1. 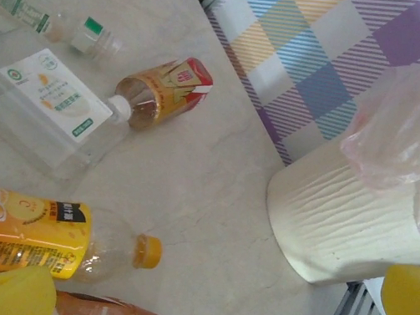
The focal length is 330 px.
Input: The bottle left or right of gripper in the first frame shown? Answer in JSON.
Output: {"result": "left"}
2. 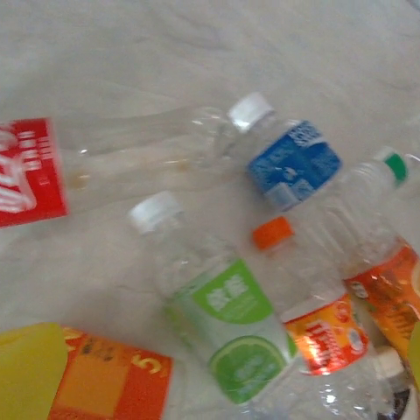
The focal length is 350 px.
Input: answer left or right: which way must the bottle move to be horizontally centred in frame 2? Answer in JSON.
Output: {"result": "right"}
